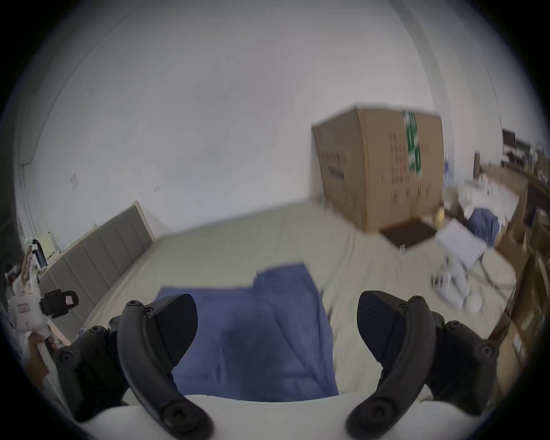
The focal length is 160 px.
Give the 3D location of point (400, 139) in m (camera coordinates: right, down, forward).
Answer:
(0.489, -0.313, 0.460)

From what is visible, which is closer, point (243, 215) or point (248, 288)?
point (248, 288)

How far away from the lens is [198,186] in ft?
3.628

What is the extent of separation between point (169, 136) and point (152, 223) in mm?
761

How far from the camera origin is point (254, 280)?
0.539 meters

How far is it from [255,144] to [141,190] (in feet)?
3.401

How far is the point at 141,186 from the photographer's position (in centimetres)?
105.2

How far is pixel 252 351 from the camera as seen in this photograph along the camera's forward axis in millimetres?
311

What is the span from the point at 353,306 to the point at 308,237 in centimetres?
39.2

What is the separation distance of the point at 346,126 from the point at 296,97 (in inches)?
23.33

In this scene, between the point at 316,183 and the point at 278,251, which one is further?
the point at 316,183

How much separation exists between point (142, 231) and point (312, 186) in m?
1.448

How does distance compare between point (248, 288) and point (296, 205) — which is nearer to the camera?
point (248, 288)

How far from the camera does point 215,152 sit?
3.354 ft

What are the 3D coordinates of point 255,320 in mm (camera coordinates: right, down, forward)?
(-53, 276, 396)

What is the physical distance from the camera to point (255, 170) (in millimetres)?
1095

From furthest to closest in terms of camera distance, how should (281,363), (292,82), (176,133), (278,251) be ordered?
(176,133)
(292,82)
(278,251)
(281,363)

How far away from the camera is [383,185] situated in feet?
1.766

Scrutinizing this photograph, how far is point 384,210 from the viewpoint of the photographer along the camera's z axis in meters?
0.584

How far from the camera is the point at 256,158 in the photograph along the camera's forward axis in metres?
1.063

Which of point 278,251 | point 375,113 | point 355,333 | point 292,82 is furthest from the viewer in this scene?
point 292,82

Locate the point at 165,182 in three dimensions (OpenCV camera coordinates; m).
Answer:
(-0.854, -0.300, 1.067)

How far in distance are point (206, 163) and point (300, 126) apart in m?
0.699
